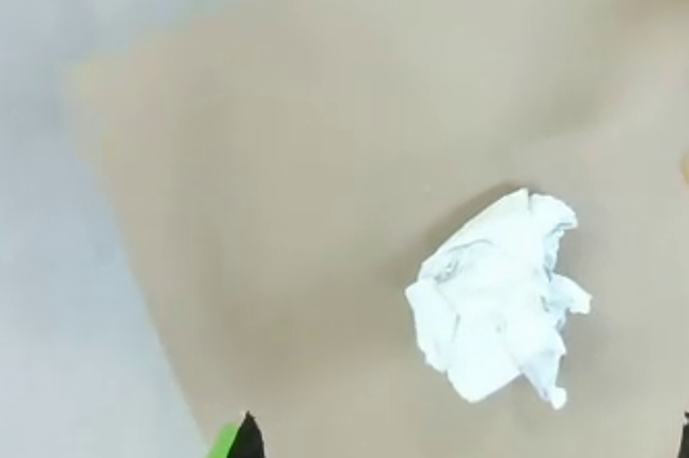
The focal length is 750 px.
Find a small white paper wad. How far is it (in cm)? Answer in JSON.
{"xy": [502, 298], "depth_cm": 21.1}
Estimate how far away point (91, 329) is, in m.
1.149
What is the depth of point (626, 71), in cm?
23.8
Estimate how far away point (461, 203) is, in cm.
24.3
